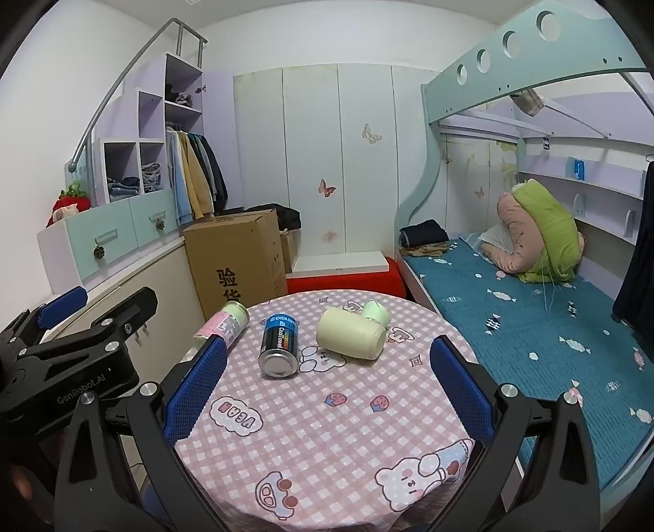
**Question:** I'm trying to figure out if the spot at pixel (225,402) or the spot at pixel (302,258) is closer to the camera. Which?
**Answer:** The spot at pixel (225,402)

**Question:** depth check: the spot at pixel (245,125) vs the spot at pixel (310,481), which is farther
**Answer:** The spot at pixel (245,125)

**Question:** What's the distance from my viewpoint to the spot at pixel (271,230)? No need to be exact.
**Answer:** About 1.3 m

